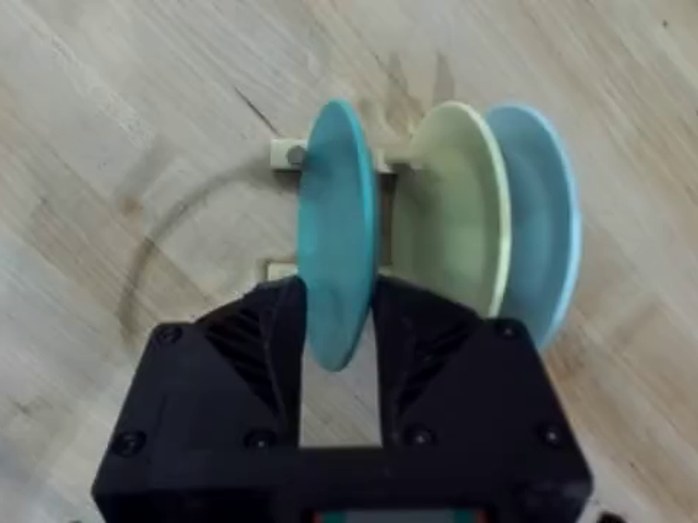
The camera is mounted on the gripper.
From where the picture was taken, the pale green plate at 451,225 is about 21.9 centimetres away.
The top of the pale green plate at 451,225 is 12.1 centimetres above the table.
